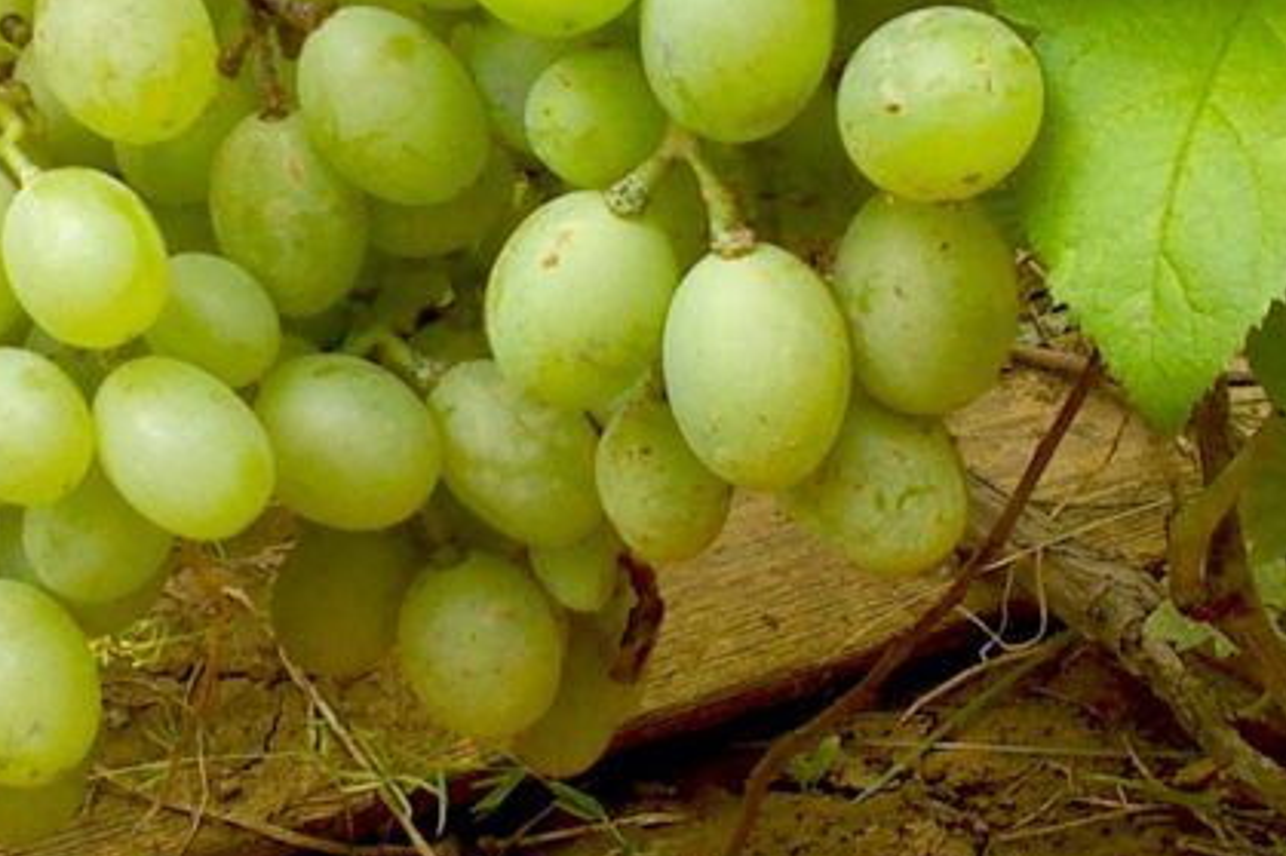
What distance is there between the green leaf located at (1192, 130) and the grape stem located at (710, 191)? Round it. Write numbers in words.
Four centimetres.

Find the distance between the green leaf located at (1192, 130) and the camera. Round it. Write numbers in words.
Thirty-two centimetres.

